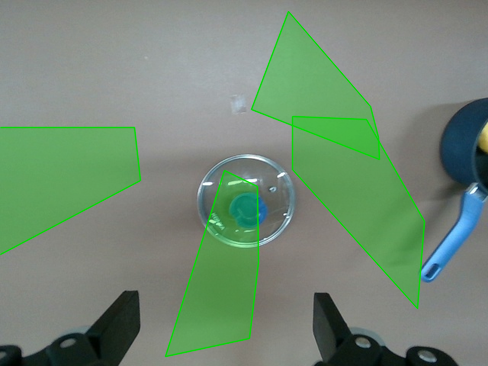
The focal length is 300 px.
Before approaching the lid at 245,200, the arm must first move 0.4in to the right and 0.4in up.
